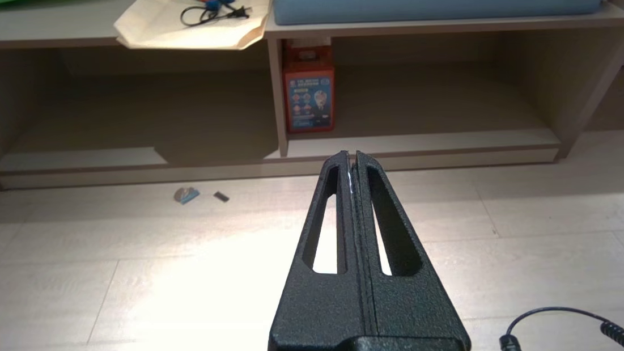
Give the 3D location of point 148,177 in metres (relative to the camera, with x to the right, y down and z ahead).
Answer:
(-0.449, 0.006, 1.024)

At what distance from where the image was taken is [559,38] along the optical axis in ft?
3.320

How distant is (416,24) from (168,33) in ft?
1.670

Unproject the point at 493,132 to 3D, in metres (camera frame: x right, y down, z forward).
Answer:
(0.529, -0.124, 1.062)

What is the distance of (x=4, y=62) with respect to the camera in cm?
104.6

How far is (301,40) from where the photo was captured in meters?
1.029

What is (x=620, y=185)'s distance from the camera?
39.61 inches

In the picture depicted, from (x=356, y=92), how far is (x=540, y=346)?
85.1 centimetres

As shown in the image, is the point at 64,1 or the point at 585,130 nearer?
the point at 64,1

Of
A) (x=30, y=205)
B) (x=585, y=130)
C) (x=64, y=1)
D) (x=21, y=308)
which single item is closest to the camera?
(x=21, y=308)

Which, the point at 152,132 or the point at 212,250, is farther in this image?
the point at 152,132

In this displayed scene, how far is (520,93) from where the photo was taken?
1195 millimetres

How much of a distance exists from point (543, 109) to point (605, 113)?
33.8cm

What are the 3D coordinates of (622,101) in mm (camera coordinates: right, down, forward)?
(1107, -265, 1285)

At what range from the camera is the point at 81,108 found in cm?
118.3

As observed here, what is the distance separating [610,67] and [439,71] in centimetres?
52.4

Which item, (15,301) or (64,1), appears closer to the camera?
(15,301)

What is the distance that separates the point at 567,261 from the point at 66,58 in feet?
5.298

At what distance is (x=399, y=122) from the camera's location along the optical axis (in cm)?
110.4

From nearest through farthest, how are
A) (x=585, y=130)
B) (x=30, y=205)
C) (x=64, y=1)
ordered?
(x=64, y=1) → (x=30, y=205) → (x=585, y=130)

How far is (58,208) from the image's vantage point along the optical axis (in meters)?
0.985

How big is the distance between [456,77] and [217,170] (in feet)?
2.832

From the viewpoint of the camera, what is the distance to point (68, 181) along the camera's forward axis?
102.1 centimetres
